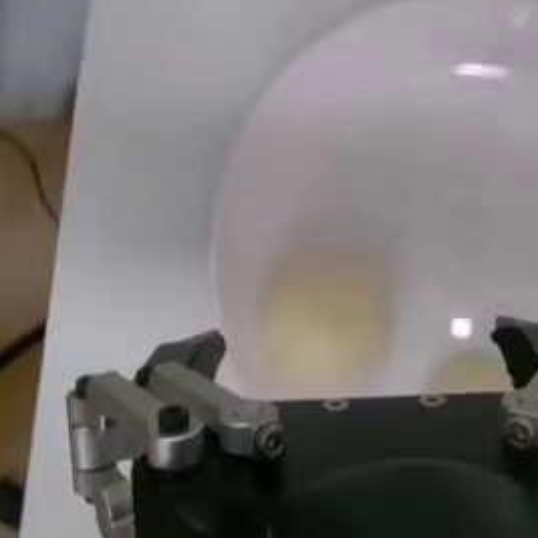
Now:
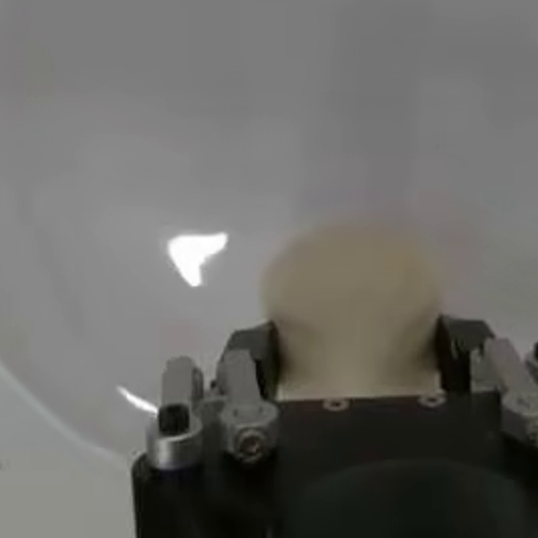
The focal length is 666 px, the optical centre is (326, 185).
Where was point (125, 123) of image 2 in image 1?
[332, 282]
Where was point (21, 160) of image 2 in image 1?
[269, 306]
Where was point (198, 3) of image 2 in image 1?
[376, 206]
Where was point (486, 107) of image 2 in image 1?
out of view
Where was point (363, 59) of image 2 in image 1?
[479, 238]
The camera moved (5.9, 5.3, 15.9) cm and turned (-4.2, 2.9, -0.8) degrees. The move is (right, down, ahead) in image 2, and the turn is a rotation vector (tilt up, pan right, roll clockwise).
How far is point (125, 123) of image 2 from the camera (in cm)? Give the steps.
Same point in image 1: (332, 282)
Lens distortion: small
Without the rotation = (332, 282) rotated by (4.2, -2.9, 0.8) degrees = (297, 232)
Shift in x = 297 − 125 = 172 px
Pixels from centre = 297 − 326 = -29 px
Depth = (focal length × move right − pixels from centre × move ahead) ÷ shift = (666 × 5.9 − (-29) × 15.9) ÷ 172 = (3929.4 − (-461.1)) ÷ 172 = 4390.5 ÷ 172 = 25.5 cm
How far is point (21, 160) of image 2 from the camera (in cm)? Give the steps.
Same point in image 1: (269, 306)
Lens distortion: small
Without the rotation = (269, 306) rotated by (4.2, -2.9, 0.8) degrees = (234, 256)
Shift in x = 234 − 21 = 213 px
Pixels from centre = 234 − 326 = -92 px
Depth = (focal length × move right − pixels from centre × move ahead) ÷ shift = (666 × 5.9 − (-92) × 15.9) ÷ 213 = (3929.4 − (-1462.8)) ÷ 213 = 5392.2 ÷ 213 = 25.3 cm
